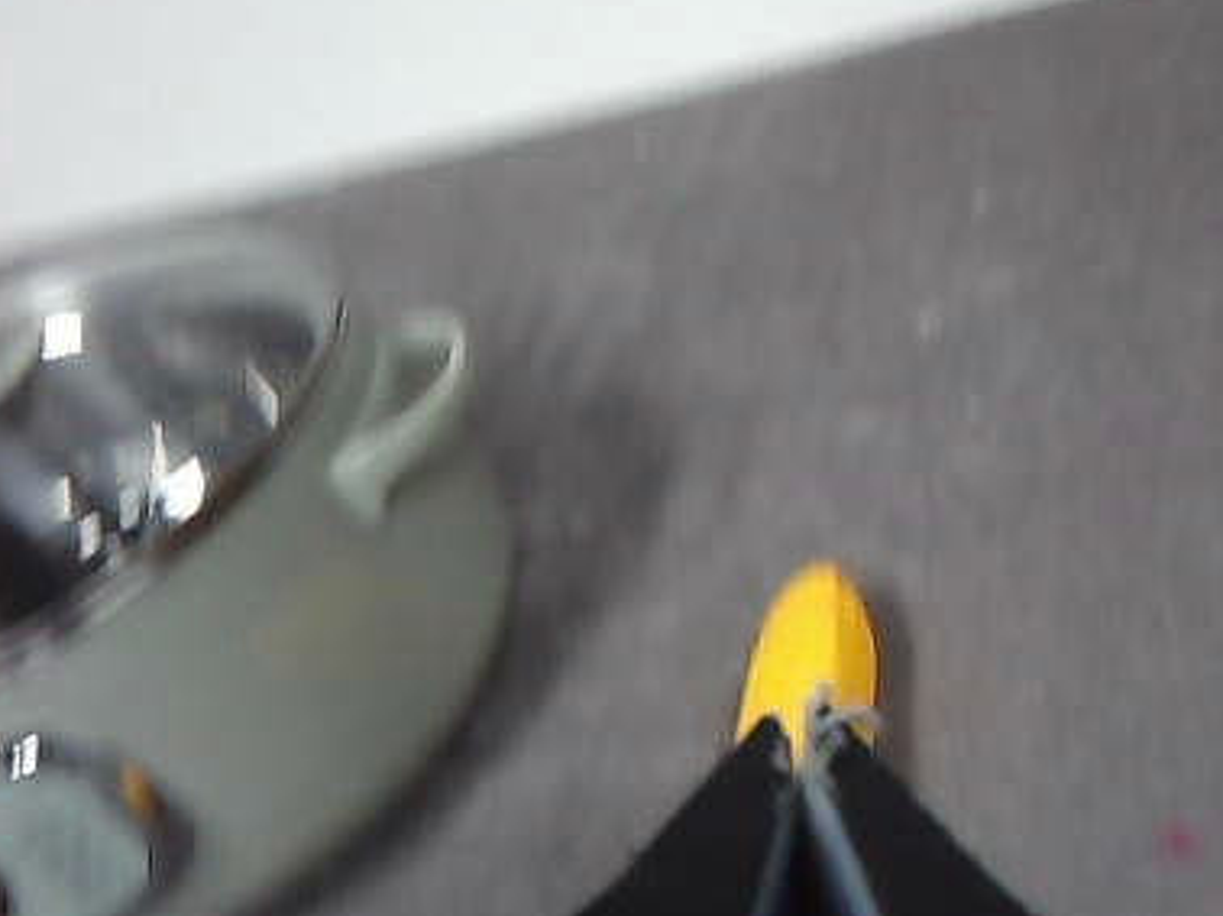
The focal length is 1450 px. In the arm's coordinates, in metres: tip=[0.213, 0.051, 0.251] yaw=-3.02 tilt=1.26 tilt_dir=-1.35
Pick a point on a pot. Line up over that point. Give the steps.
Pot: at (241, 513)
Going straight down, the gripper lands: below the picture
Offset right in the picture ≈ -0.196 m
Offset up in the picture ≈ 0.220 m
Picture right, in the arm's axes = (cos(yaw), sin(yaw)) = (cos(-3.02), sin(-3.02)) = (-0.993, -0.121)
Picture up, in the arm's axes = (-sin(yaw), cos(yaw)) = (0.121, -0.993)
Move = offset right × picture right + offset up × picture up = -0.196 × (-0.993, -0.121) + 0.220 × (0.121, -0.993) = (0.221, -0.195) m
Goal = tip + move = (0.213, 0.051) + (0.221, -0.195) = (0.434, -0.144) m
Distance to move = √(0.221² + (-0.195)²) = 0.295 m
Lined up before the move (within 0.02 m)? 0.295 ≥ 0.02, so no
